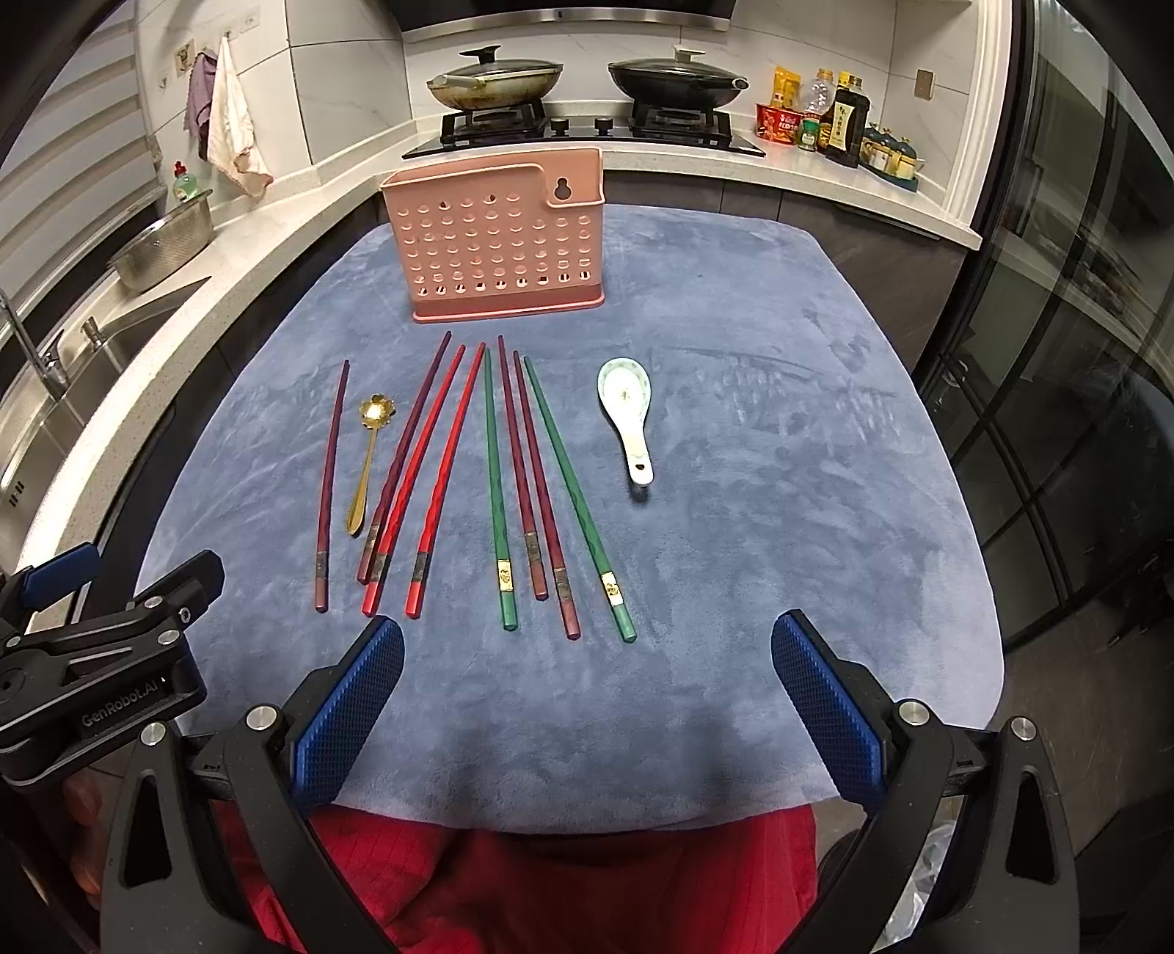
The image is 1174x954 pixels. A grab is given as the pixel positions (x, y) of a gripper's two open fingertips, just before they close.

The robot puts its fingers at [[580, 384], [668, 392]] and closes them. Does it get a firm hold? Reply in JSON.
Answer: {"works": true}

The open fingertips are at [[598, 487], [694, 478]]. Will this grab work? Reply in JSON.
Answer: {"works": false, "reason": "off_balance"}

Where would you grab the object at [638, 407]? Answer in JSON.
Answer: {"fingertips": [[599, 434], [662, 426]]}

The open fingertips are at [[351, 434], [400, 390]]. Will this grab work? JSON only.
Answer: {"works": true}

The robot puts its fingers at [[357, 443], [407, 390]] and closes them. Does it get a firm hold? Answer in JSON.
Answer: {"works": true}

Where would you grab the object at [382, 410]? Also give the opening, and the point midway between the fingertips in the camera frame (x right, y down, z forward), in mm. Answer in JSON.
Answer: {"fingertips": [[375, 440], [379, 393]], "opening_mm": 55, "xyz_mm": [-167, -62, 327]}

